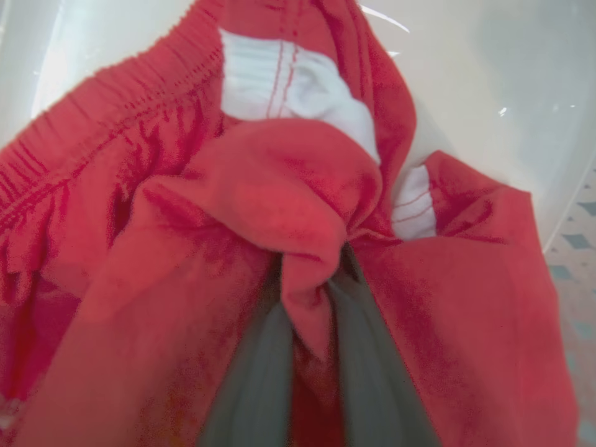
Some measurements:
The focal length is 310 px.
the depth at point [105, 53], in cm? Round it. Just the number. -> 10
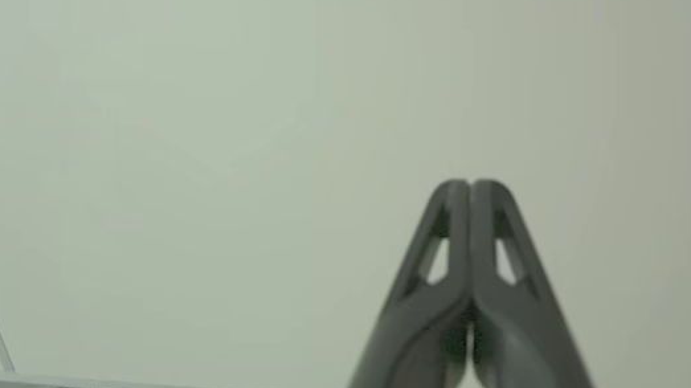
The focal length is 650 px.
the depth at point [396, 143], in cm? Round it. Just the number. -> 78
